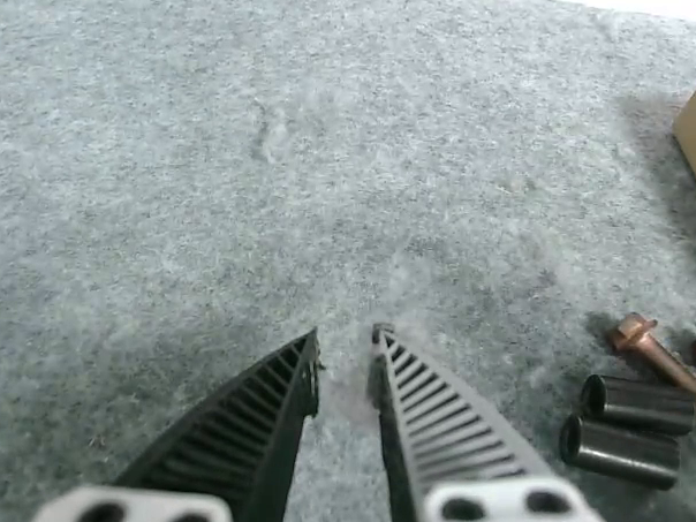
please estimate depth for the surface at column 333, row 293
0.216 m

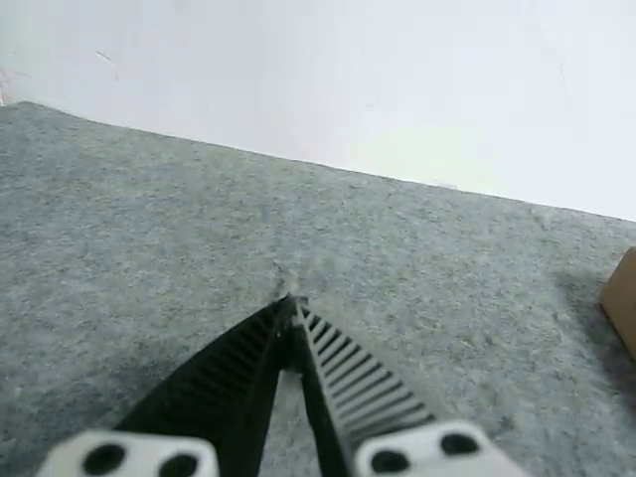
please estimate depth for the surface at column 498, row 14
0.368 m

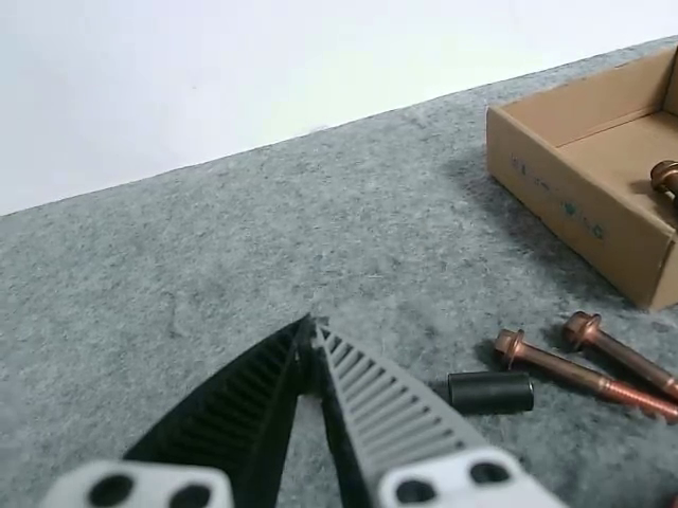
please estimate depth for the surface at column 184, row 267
0.336 m

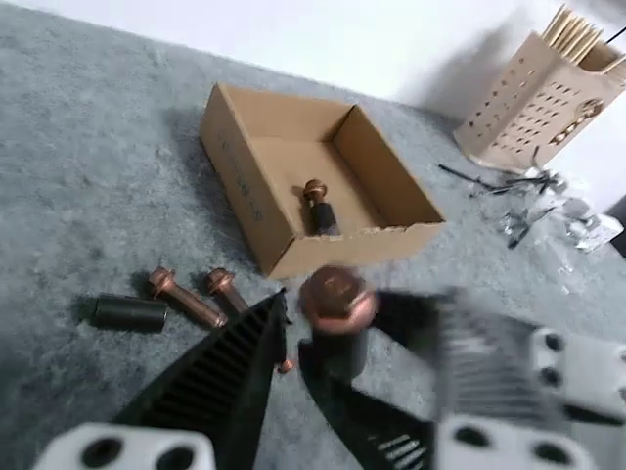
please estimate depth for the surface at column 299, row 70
0.518 m

